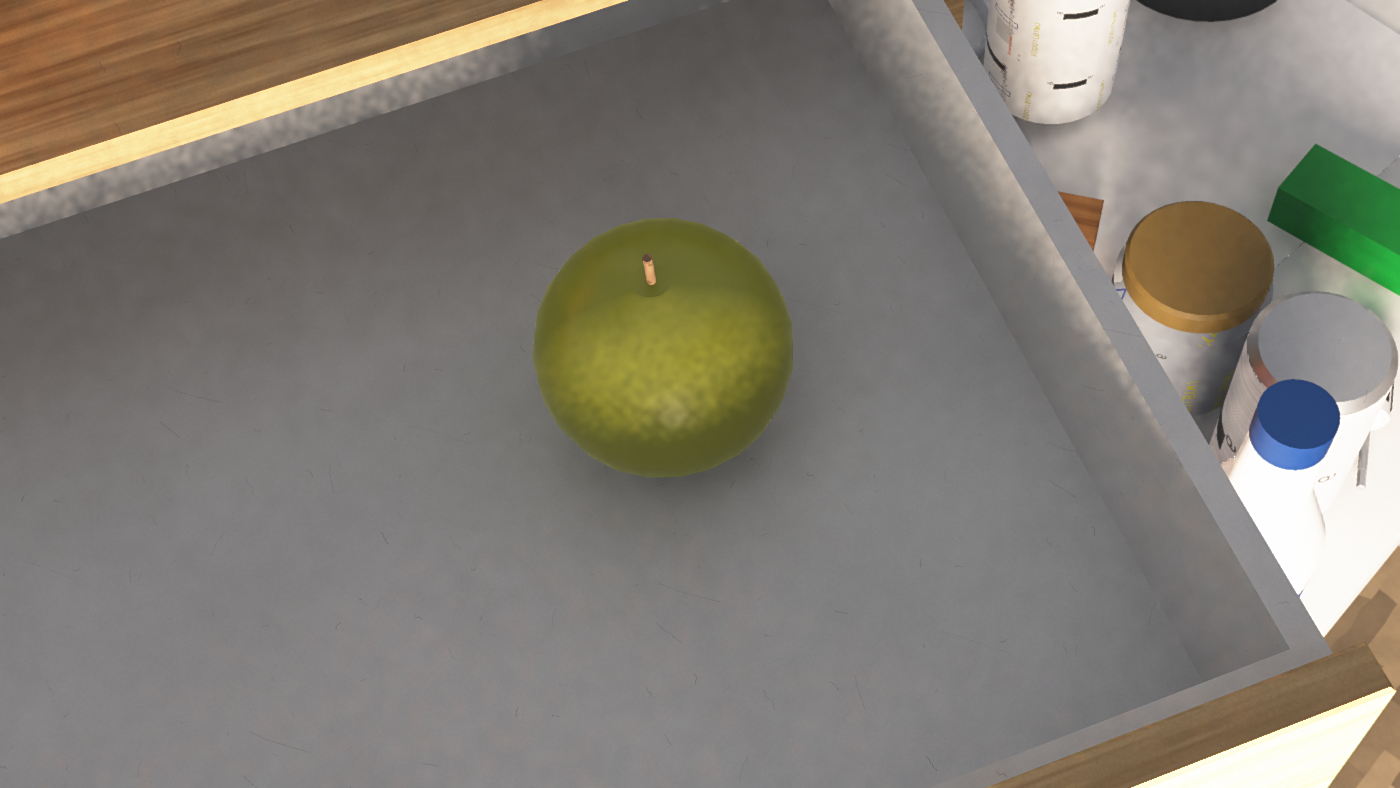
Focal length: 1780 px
From the camera, how far is the jar located at (1196, 293)?
848 mm
Please give distance of the spot at pixel (1142, 86) from the jar located at (1196, 293).
229 mm
How far do you reckon the spot at pixel (1291, 199) is from the spot at pixel (1367, 244)?
46 mm
What is the true 3D distance from the spot at pixel (558, 674) to the spot at pixel (1057, 688)?
129 mm
Pick the farther one: the spot at pixel (1142, 86) or the spot at pixel (1057, 688).
The spot at pixel (1142, 86)
